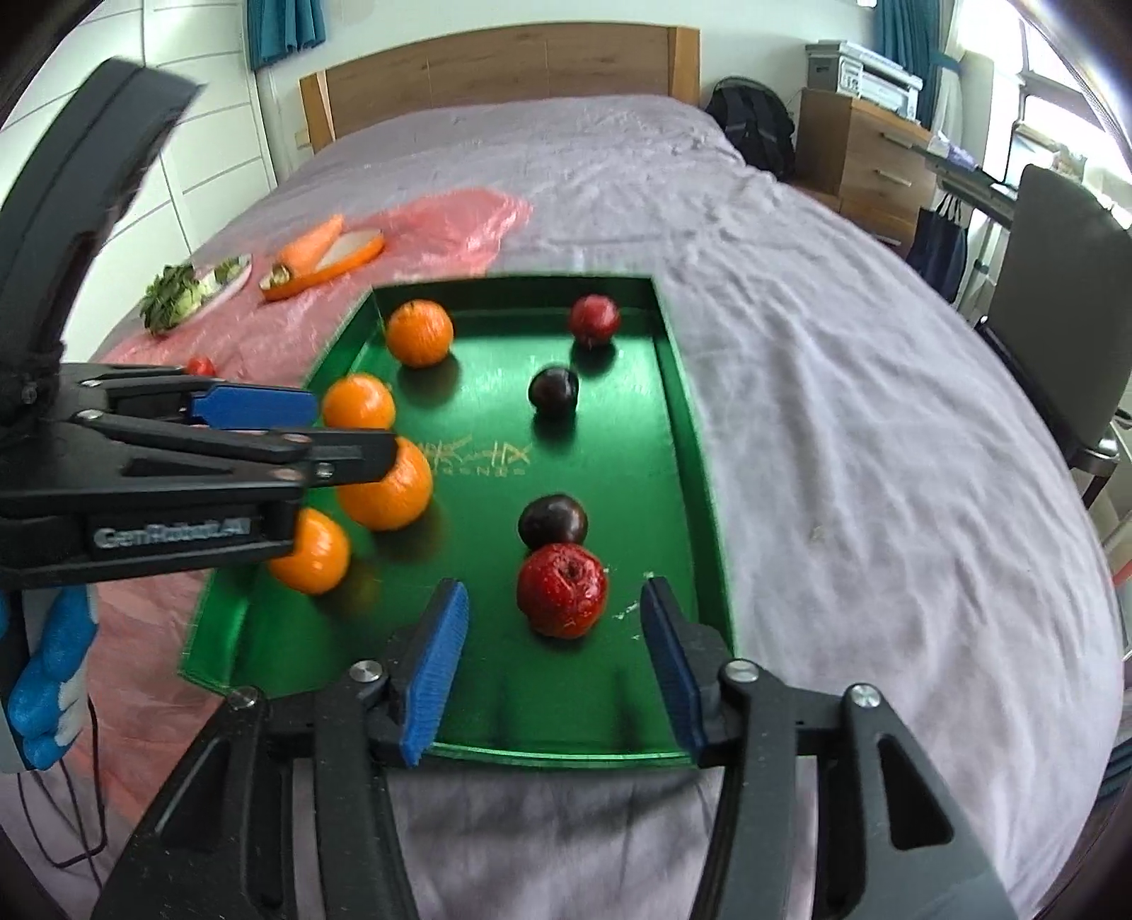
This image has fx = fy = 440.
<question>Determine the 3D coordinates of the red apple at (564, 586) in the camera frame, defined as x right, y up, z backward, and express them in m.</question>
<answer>(0.004, -0.038, -0.146)</answer>
